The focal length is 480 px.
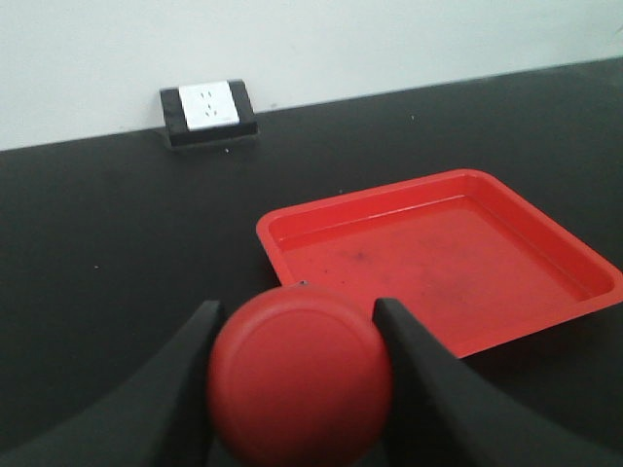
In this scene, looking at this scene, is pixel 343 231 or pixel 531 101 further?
pixel 531 101

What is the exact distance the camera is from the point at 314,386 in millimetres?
86

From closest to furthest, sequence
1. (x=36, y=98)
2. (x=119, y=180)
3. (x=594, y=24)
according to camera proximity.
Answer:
(x=119, y=180) → (x=36, y=98) → (x=594, y=24)

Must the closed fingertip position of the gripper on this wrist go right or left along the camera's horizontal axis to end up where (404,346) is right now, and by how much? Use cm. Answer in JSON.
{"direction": "right", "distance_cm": 2.0}

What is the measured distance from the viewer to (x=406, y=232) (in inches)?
23.46

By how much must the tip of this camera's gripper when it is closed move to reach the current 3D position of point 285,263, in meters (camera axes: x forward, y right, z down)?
(0.385, -0.018, 0.024)

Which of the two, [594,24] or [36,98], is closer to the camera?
[36,98]

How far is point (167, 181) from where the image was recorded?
2.314ft

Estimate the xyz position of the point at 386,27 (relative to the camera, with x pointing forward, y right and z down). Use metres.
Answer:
(0.900, 0.156, -0.345)

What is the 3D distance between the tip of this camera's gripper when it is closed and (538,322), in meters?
0.391

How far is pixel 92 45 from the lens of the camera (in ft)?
2.450

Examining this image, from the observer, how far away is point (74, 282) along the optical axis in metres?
0.532

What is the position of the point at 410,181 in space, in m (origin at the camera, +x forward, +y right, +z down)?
(0.638, 0.143, -0.041)

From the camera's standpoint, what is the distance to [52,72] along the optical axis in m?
0.749

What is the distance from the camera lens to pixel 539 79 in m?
1.030

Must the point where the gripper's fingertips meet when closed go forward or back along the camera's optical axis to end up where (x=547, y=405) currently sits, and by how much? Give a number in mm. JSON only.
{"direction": "forward", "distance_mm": 288}

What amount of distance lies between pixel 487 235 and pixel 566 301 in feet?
0.391

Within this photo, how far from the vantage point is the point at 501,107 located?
35.90 inches

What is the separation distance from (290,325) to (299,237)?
0.490 metres

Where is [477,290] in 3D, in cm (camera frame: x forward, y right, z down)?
(51.1, 18.5, 8.3)

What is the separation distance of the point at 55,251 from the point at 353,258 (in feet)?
1.163

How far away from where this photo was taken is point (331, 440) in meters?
0.071

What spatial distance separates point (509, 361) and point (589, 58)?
968 mm

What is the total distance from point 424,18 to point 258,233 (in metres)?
0.608

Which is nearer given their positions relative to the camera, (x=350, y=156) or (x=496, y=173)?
(x=496, y=173)

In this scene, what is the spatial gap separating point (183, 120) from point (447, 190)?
432 millimetres

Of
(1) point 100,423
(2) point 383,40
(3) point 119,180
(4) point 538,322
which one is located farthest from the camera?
(2) point 383,40
